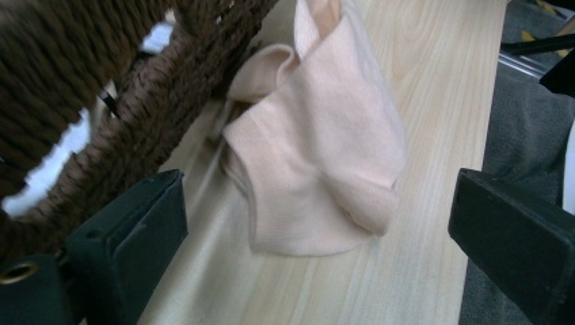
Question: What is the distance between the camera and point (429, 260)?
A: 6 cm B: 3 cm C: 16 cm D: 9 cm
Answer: C

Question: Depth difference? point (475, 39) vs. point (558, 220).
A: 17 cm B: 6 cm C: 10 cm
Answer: A

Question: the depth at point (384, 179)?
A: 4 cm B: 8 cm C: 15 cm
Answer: C

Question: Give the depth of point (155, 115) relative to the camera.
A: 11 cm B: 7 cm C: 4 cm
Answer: A

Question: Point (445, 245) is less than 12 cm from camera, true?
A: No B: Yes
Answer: A

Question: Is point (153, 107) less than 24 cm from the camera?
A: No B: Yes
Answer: B

